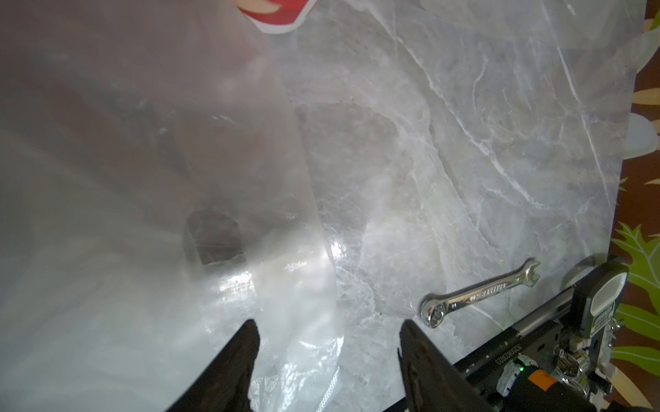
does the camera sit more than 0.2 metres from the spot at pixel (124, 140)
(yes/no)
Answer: no
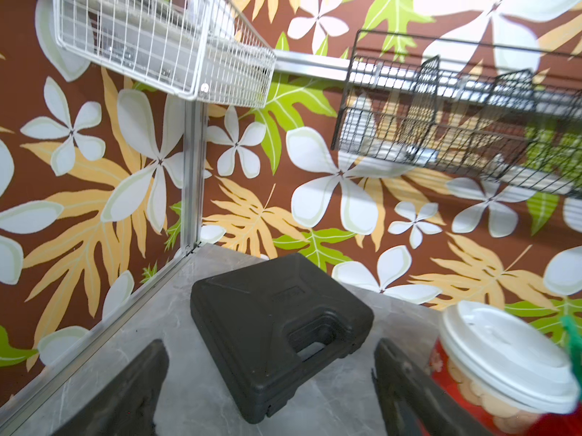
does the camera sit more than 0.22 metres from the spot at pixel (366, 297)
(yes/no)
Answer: yes
